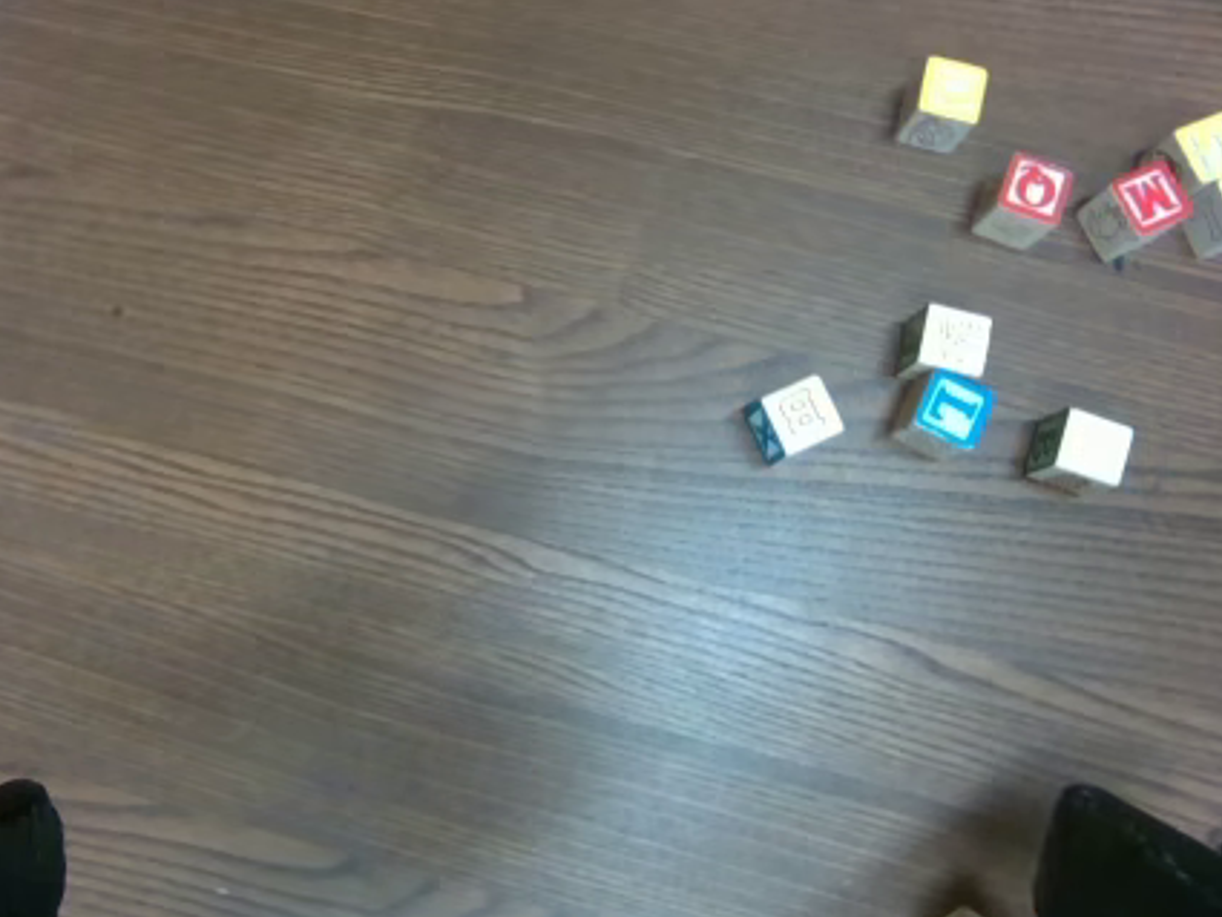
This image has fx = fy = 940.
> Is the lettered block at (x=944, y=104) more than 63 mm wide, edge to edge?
No.
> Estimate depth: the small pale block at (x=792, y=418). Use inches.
Somewhere near 16.9 in.
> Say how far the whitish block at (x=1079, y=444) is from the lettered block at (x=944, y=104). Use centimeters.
Best guess: 17.5 cm.
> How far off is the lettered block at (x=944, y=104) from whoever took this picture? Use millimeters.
450 mm or so.
